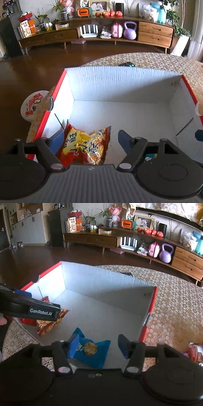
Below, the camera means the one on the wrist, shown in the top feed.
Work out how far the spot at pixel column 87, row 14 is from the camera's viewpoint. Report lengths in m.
1.298 m.
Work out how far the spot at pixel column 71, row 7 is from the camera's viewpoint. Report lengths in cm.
133.2 cm.
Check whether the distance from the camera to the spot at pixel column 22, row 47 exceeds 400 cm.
No.
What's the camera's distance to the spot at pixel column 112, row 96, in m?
0.299 m.
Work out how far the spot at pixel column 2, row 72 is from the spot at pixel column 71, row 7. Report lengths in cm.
163.9 cm.
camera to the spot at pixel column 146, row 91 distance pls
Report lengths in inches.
11.0 in.
